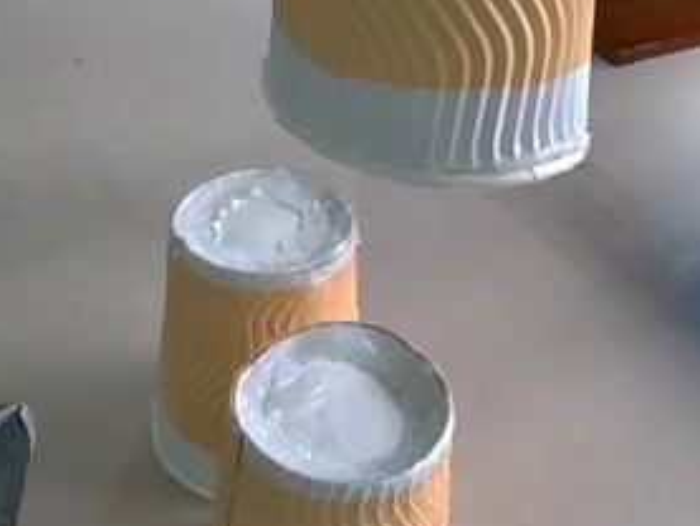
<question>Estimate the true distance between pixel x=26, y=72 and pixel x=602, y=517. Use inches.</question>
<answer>14.1 inches</answer>
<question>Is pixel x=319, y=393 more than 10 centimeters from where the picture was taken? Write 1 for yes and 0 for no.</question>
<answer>1</answer>
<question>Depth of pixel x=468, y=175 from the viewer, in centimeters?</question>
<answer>21.7 centimeters</answer>
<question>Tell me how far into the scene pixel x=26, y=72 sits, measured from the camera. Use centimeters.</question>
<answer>50.6 centimeters</answer>
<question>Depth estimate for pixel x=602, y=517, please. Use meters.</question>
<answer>0.319 meters</answer>
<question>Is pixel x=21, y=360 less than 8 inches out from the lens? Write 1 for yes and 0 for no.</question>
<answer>0</answer>
